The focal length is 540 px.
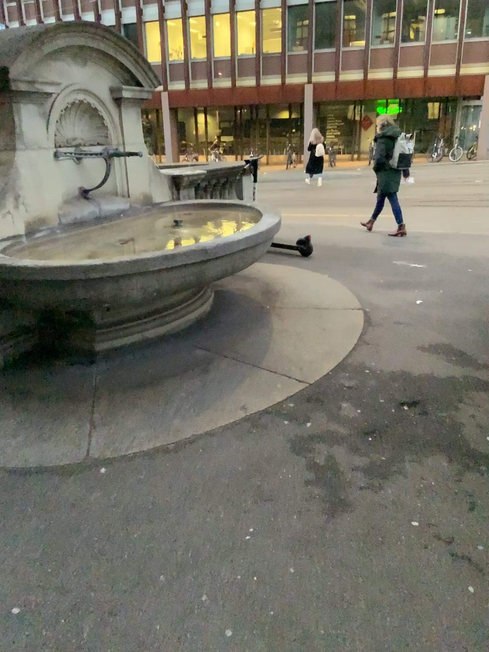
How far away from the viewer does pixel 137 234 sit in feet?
14.3

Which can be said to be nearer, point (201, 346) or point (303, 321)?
point (201, 346)

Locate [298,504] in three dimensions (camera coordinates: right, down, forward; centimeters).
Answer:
(22, 76, 223)

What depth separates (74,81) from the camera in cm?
400

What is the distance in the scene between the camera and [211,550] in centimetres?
199

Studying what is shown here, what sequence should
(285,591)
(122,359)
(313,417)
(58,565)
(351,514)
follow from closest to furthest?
(285,591), (58,565), (351,514), (313,417), (122,359)

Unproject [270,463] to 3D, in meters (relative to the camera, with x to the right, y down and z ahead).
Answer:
(0.12, 0.67, 2.51)

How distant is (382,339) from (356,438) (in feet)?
4.68

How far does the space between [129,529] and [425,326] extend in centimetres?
291

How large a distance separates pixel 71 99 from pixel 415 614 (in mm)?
3910

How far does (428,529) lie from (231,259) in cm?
230

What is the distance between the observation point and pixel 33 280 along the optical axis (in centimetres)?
301

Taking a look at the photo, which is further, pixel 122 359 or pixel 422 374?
pixel 122 359

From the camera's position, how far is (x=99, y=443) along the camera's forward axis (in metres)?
2.70

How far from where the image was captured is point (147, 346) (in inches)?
153

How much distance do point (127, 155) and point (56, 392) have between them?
247 cm

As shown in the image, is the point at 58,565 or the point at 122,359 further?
the point at 122,359

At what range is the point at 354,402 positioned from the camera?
3.07m

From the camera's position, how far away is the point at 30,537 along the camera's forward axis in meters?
2.08

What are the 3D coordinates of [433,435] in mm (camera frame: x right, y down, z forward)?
(944, 581, 2703)

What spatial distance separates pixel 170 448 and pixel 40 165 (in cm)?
234

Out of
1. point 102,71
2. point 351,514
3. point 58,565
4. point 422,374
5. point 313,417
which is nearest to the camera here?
point 58,565

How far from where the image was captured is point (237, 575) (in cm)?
187
